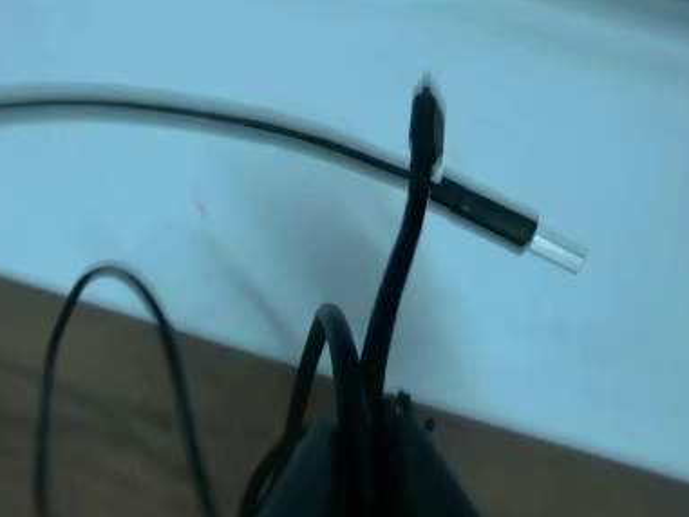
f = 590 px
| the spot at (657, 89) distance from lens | 29.6 cm. |
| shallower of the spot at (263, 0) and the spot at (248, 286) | The spot at (263, 0). |
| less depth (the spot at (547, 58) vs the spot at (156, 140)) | The spot at (547, 58). |
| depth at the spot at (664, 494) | 50.6 cm. |
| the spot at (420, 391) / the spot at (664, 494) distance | 22.8 cm. |
